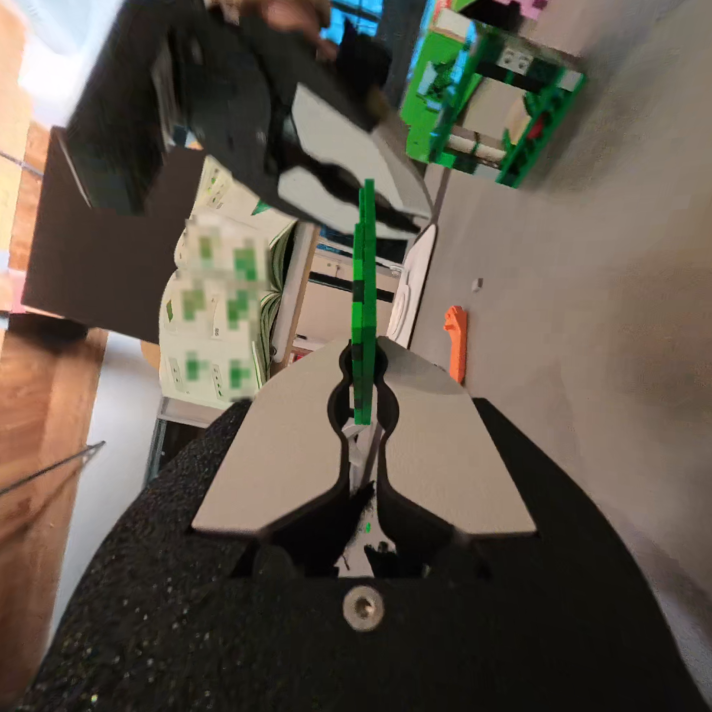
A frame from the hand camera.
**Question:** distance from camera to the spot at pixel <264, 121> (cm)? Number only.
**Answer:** 18.9

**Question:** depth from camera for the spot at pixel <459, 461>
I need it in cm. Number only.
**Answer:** 7.6

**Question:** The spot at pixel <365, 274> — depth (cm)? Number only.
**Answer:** 9.7

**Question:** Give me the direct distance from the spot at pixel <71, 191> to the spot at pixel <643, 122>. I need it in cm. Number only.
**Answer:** 70.3

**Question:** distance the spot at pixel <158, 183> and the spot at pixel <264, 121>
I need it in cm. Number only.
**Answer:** 42.5

